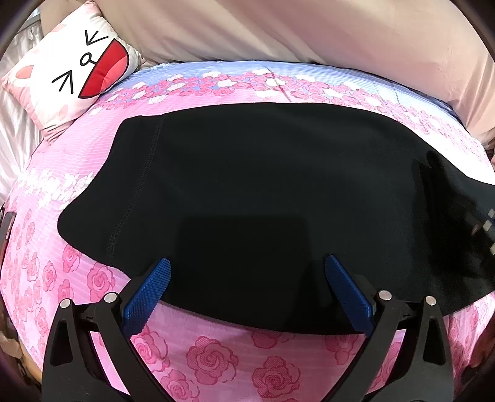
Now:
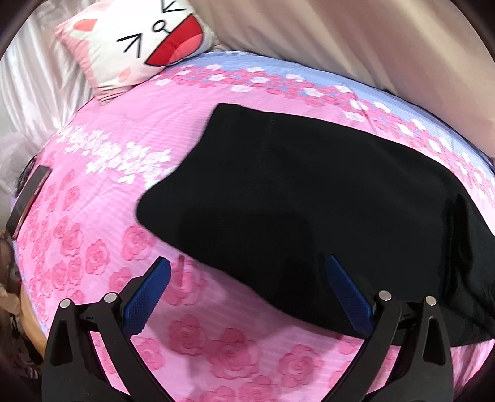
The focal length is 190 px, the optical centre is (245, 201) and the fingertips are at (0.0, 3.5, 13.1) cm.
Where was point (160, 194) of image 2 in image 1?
[72, 212]
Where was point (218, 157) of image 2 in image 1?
[119, 167]
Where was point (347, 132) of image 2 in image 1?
[244, 109]
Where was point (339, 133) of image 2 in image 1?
[237, 112]
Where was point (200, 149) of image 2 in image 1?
[106, 166]
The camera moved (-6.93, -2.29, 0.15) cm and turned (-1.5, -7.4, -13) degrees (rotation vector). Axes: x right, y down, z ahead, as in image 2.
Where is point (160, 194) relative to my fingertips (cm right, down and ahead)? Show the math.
In image 1: (72, 212)
Lens distortion: too large to triangulate
Estimated depth ≈ 15.5 cm
Right of the camera ≈ -7.5 cm
Down from the camera ≈ -0.6 cm
From the fingertips = (right, down, depth) - fingertips = (-7.5, -0.6, 15.5) - (0.0, 3.5, 13.1) = (-7.5, -4.1, 2.4) cm
If I closed now, would that point be between the fingertips? no
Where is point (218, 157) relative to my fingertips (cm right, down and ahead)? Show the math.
In image 1: (119, 167)
Lens distortion: too large to triangulate
Estimated depth ≈ 17.5 cm
Right of the camera = (x - centre x) * depth / focal length = (218 - 245) * 17.5 / 190 = -2.5 cm
Down from the camera = (y - centre y) * depth / focal length = (157 - 201) * 17.5 / 190 = -4.1 cm
From the fingertips = (right, down, depth) - fingertips = (-2.5, -4.1, 17.5) - (0.0, 3.5, 13.1) = (-2.5, -7.6, 4.4) cm
If I closed now, would that point be between the fingertips? no
